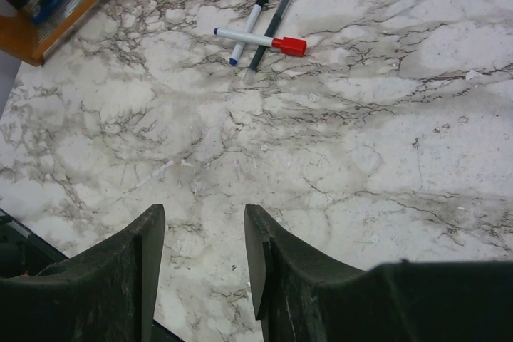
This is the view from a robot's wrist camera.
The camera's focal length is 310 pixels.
**Question:** you're the gripper. is the red pen cap less than 60 cm from your fingertips? Format: JSON
**Answer:** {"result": true}

